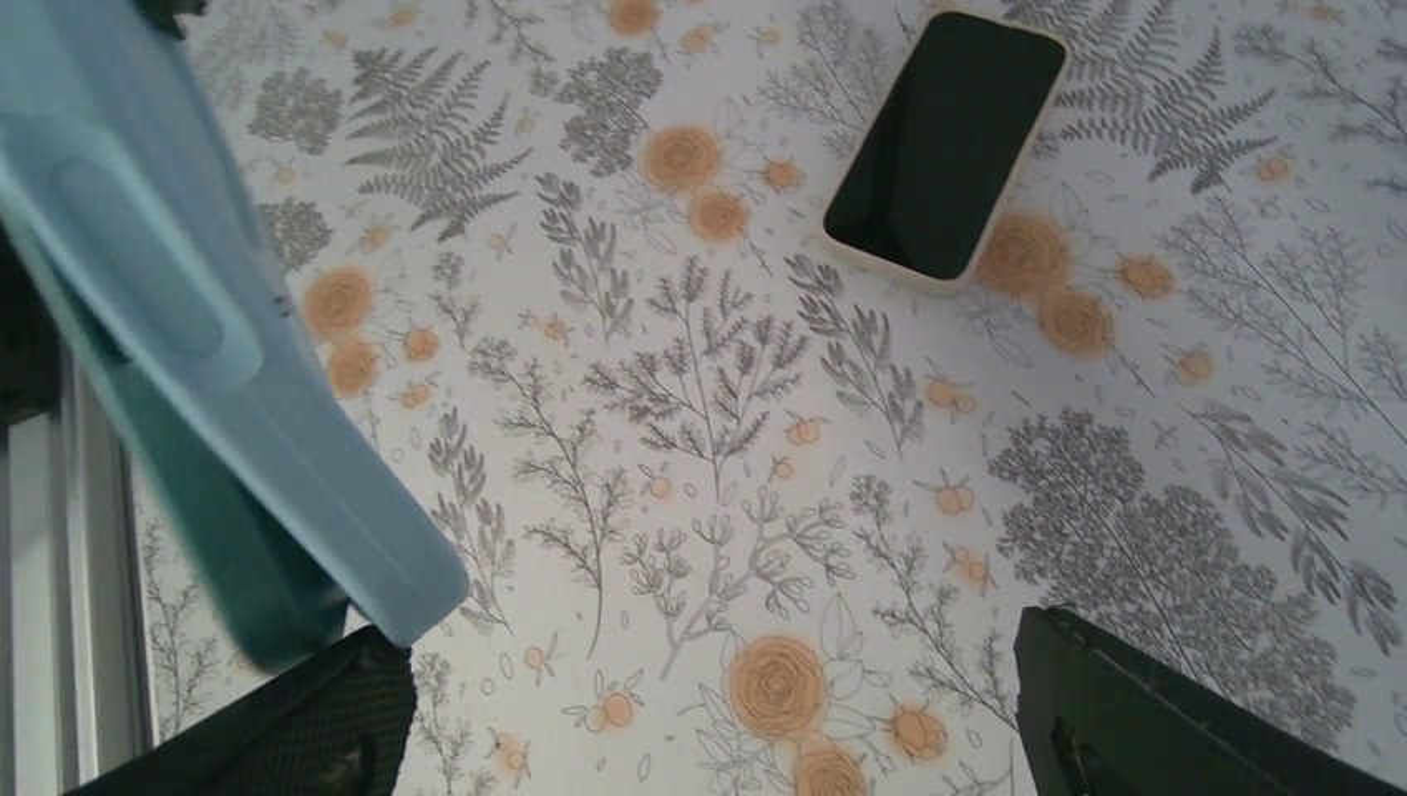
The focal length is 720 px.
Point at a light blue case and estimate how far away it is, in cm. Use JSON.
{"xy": [125, 194], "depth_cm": 6.9}
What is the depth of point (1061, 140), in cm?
34.3
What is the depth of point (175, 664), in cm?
32.4
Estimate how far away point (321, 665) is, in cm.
7.9
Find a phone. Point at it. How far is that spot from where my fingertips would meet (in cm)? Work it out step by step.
Where the fingertips would meet: pixel (720, 657), depth ≈ 9.5 cm
Phone: pixel (929, 174), depth ≈ 33.3 cm
Forward = object depth - fingertip depth = 33.3 - 9.5 = 23.8 cm
Right of the fingertips ≈ 10.3 cm
Down from the fingertips ≈ -14.2 cm
Distance = √(forward² + right² + down²) = √(23.8² + 10.3² + (-14.2)²) = 29.6 cm
